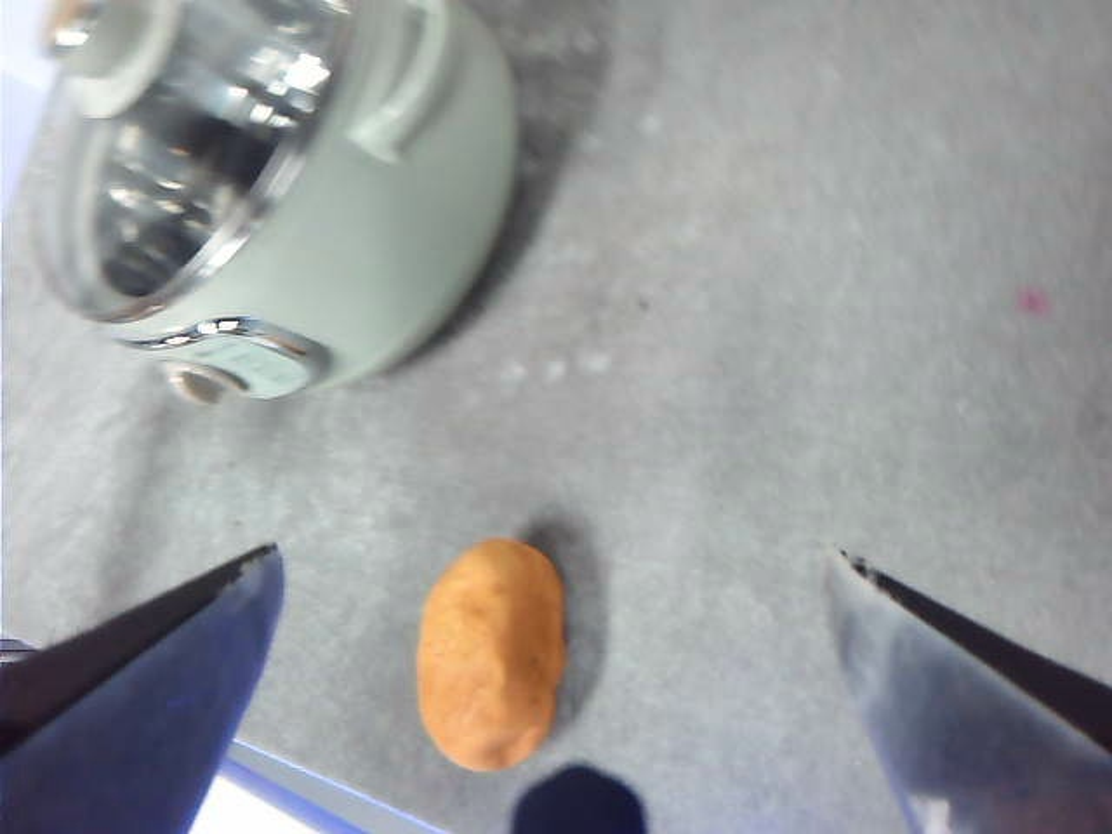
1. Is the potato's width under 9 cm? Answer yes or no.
yes
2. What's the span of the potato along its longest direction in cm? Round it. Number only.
9
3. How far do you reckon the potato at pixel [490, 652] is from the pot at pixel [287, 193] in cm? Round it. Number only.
21
